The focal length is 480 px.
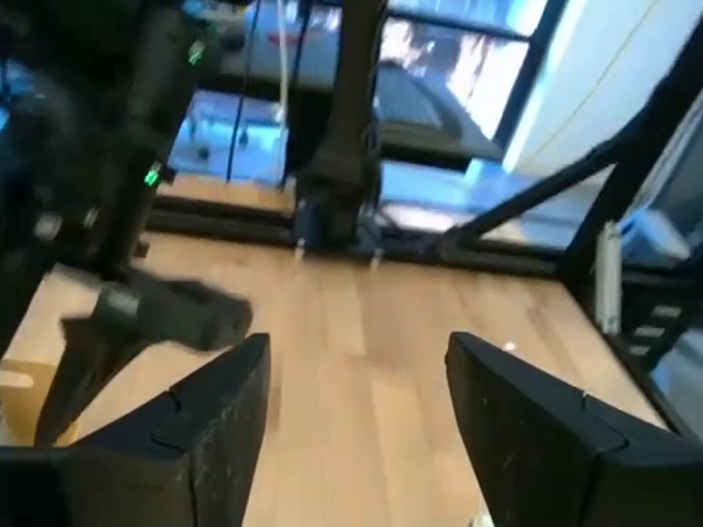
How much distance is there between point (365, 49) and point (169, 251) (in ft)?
1.116

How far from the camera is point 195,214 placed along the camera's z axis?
66.0 centimetres

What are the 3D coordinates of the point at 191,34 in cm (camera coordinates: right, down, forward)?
(-7.2, -10.3, 20.7)

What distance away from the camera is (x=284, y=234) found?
65.8 centimetres

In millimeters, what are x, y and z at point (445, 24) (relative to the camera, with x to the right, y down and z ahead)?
(603, -1547, 3105)

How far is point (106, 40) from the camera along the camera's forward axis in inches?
6.82

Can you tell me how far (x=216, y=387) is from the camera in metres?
0.071

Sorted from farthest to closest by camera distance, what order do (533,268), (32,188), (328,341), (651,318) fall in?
(651,318) → (533,268) → (328,341) → (32,188)

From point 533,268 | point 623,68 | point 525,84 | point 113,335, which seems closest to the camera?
point 113,335

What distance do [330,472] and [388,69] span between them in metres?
1.151

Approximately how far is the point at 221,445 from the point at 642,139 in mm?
686

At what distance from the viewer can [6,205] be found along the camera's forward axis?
0.157 meters

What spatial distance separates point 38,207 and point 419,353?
44.0 cm

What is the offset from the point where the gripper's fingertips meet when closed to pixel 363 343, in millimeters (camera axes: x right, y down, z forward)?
(10, 70, 428)

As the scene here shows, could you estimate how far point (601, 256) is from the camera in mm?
685

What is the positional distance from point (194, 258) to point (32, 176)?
0.440 metres

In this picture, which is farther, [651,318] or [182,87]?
[651,318]

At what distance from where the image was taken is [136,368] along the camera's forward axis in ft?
1.436

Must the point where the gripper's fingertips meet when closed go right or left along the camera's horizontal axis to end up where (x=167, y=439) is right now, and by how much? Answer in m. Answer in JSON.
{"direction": "left", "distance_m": 0.025}

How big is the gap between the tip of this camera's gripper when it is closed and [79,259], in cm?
14.8

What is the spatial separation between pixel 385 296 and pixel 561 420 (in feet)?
1.819

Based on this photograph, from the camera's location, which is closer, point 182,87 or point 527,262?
point 182,87

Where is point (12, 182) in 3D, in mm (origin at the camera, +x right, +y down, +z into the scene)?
(-120, -29, 158)

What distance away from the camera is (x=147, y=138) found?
0.665 feet

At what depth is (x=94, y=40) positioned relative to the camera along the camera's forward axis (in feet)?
0.556

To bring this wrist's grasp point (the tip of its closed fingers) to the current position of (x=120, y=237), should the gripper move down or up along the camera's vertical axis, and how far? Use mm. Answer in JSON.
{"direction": "up", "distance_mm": 32}
